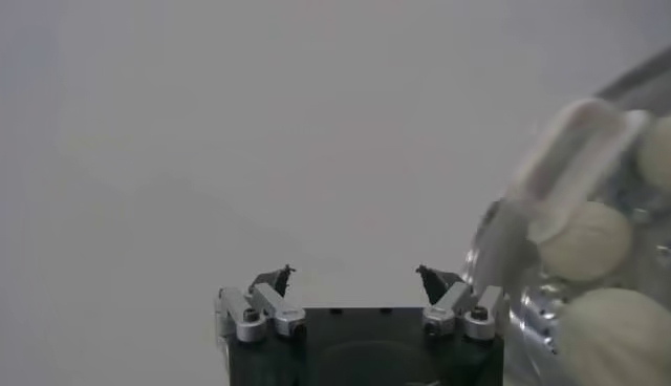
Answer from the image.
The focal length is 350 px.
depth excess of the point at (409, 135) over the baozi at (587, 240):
272 mm
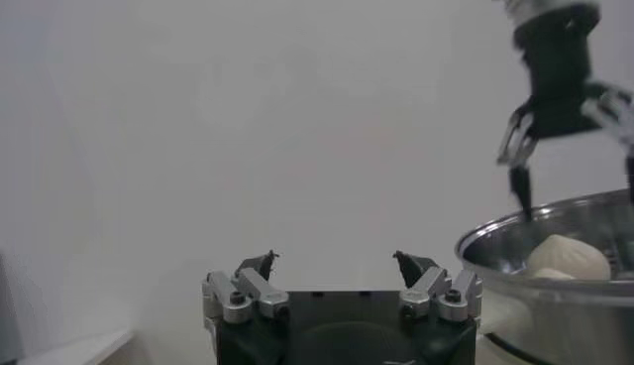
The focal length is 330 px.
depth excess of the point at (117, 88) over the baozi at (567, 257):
342 mm
